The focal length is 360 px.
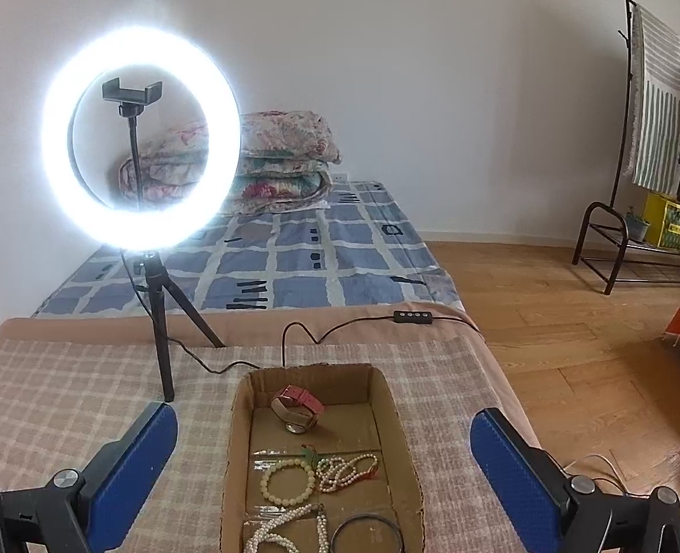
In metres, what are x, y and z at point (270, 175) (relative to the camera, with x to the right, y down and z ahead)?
(-0.220, -0.326, 1.102)

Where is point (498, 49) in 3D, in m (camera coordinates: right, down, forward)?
(0.756, -1.077, 1.311)

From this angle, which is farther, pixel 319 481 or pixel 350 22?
pixel 350 22

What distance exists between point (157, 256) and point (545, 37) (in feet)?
6.307

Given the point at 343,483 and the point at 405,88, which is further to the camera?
the point at 405,88

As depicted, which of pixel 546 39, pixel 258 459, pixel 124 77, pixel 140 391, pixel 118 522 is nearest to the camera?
pixel 118 522

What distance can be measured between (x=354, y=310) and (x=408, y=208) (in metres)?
1.178

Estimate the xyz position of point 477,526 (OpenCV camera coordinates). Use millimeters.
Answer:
(147, 252, 281)

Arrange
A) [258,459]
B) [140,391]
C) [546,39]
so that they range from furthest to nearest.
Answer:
[546,39]
[140,391]
[258,459]

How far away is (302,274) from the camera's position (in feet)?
2.579

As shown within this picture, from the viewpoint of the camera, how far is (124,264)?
834mm

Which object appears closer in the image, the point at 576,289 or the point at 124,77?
the point at 124,77

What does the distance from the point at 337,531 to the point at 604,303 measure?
1.581m

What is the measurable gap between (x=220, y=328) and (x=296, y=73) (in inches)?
49.37

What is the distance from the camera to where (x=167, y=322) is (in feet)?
1.912

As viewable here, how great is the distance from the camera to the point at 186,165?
3.417 ft

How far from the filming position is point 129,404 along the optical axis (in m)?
0.410

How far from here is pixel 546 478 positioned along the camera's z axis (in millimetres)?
66

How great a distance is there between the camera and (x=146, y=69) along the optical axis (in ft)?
0.900

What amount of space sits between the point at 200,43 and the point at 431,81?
1039 mm

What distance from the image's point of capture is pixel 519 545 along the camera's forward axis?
0.251 m

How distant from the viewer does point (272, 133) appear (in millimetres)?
1016

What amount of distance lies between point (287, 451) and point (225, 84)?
1.303 ft
